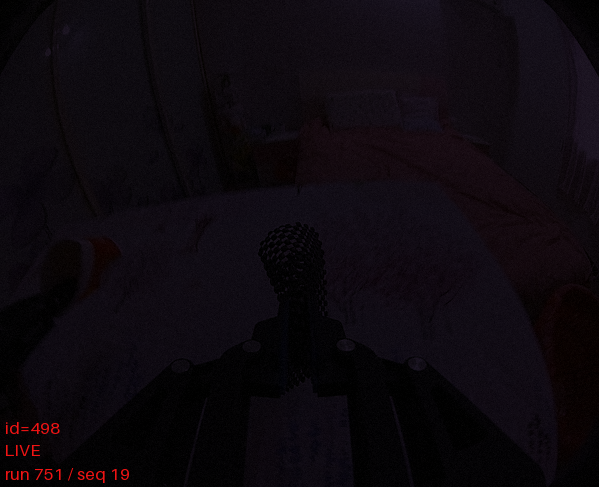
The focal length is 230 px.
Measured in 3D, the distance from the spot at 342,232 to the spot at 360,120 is 1784 millimetres.
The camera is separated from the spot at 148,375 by 164 millimetres.
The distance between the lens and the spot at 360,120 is 1696 millimetres.
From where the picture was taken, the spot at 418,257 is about 252 millimetres away.
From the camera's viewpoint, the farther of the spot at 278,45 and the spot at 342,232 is the spot at 278,45.
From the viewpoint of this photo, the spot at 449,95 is 1665 millimetres away.
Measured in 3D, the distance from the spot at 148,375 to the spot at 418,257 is 324 millimetres.
